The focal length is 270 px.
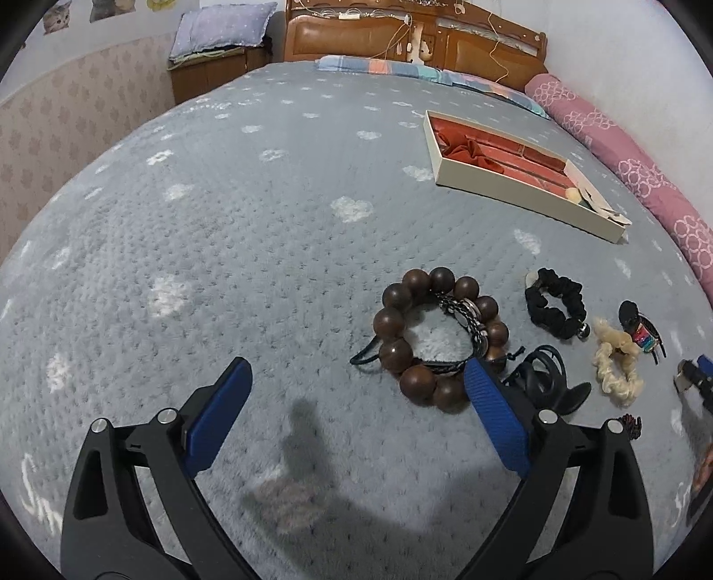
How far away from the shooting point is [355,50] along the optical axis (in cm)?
122.0

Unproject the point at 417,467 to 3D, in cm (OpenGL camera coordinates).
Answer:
(3.2, -9.5, -11.8)

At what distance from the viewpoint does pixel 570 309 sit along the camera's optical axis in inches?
7.16

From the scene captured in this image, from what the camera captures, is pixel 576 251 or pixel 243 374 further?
pixel 576 251

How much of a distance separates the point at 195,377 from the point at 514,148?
1.966 ft

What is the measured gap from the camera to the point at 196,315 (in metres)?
0.162

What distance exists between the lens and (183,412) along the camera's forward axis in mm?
68

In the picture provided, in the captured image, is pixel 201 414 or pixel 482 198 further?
pixel 482 198

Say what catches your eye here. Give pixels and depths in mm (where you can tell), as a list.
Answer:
- cream scrunchie (617, 362)
- tray (526, 196): 280 mm
- grey bed cover (223, 232): 215 mm
- brown bead bracelet (400, 329)
- braided cord bracelet (468, 321)
- black scrunchie (554, 304)

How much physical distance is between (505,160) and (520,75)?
5.210 ft

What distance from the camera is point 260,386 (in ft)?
0.459

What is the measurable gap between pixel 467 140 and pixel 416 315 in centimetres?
27.1

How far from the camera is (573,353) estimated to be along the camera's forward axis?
0.166 m

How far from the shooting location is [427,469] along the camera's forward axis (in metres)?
0.118

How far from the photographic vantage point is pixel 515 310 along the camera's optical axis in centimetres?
18.9

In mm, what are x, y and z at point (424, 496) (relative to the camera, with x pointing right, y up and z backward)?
(34, -108, -107)

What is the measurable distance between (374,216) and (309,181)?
0.287ft

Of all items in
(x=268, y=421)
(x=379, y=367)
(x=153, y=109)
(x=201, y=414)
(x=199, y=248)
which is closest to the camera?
(x=201, y=414)
